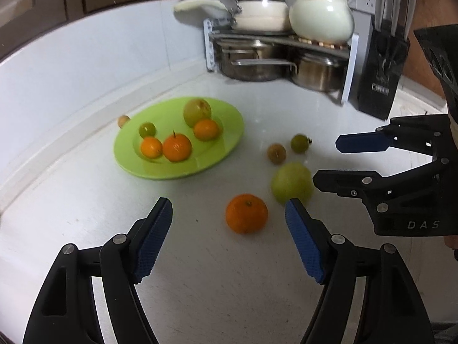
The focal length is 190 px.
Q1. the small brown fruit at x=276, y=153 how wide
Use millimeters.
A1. 27 millimeters

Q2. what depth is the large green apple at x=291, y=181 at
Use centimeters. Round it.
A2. 19 centimeters

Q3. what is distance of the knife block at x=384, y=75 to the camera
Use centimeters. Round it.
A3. 29 centimeters

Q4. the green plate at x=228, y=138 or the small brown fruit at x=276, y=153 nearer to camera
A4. the small brown fruit

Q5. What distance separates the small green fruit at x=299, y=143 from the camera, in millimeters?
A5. 263 millimeters

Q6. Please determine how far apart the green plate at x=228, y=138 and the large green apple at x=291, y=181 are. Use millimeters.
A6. 127 millimeters

